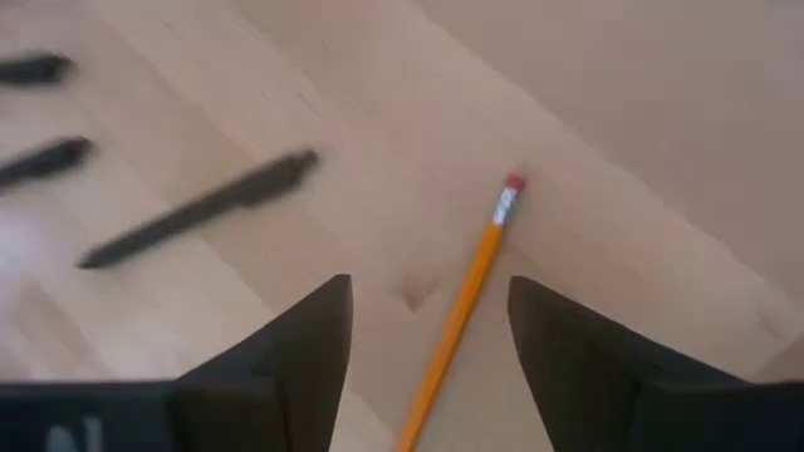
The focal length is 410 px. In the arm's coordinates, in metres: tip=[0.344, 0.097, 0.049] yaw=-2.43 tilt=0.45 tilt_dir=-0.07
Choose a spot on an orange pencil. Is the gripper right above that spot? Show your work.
Orange pencil: at (462, 301)
Where the gripper would land: (471, 270)
Offset right in the image ≈ -0.003 m
Offset up in the image ≈ -0.012 m
Image right, in the arm's axes = (cos(yaw), sin(yaw)) = (cos(-2.43), sin(-2.43)) = (-0.757, -0.653)
Image up, in the arm's axes = (-sin(yaw), cos(yaw)) = (0.653, -0.757)
Move = offset right · image right + offset up · image up = -0.003 · (-0.757, -0.653) + (-0.012) · (0.653, -0.757) = (-0.006, 0.011) m
Goal = tip + move = (0.344, 0.097) + (-0.006, 0.011) = (0.338, 0.108) m
Length of the move = √((-0.006)² + 0.011²) = 0.013 m
Lined up (within 0.02 m)? 0.013 < 0.02, so yes
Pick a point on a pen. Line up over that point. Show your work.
Pen: at (201, 214)
Where the gripper would land: (471, 270)
Offset right in the image ≈ -0.121 m
Offset up in the image ≈ 0.021 m
Image right, in the arm's axes = (cos(yaw), sin(yaw)) = (cos(-2.43), sin(-2.43)) = (-0.757, -0.653)
Image up, in the arm's axes = (-sin(yaw), cos(yaw)) = (0.653, -0.757)
Move = offset right · image right + offset up · image up = -0.121 · (-0.757, -0.653) + 0.021 · (0.653, -0.757) = (0.105, 0.063) m
Goal = tip + move = (0.344, 0.097) + (0.105, 0.063) = (0.449, 0.160) m
Length of the move = √(0.105² + 0.063²) = 0.122 m
Lined up before the move (within 0.02 m)? 0.122 ≥ 0.02, so no
